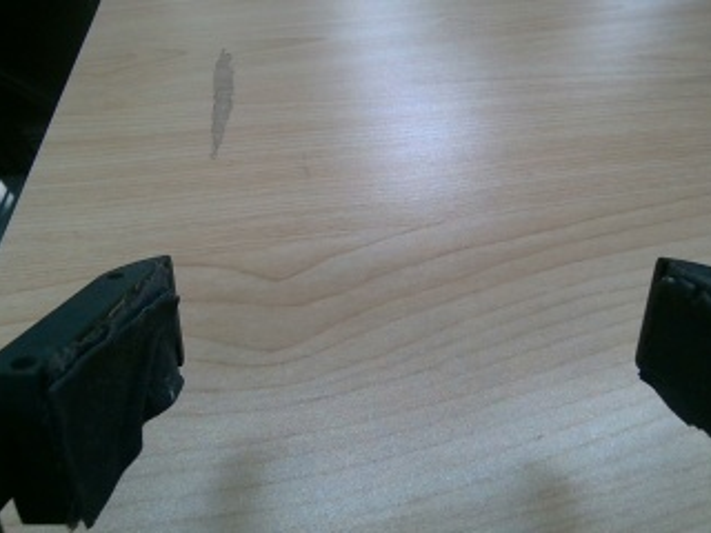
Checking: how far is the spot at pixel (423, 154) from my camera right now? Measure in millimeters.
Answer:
Roughly 191 millimeters.
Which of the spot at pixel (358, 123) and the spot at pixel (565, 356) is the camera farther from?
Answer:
The spot at pixel (358, 123).
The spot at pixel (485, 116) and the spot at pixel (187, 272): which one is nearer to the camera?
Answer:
The spot at pixel (187, 272).
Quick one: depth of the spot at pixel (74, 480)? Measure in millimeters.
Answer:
Roughly 63 millimeters.
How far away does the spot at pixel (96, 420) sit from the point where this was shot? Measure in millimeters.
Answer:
Roughly 67 millimeters.
